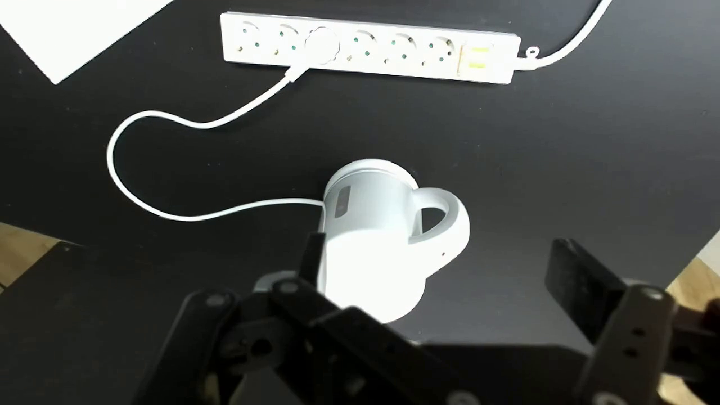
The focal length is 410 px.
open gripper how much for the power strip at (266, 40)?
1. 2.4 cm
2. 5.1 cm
2
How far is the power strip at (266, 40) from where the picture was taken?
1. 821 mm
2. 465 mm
2
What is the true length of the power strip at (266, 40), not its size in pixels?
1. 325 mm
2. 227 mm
1
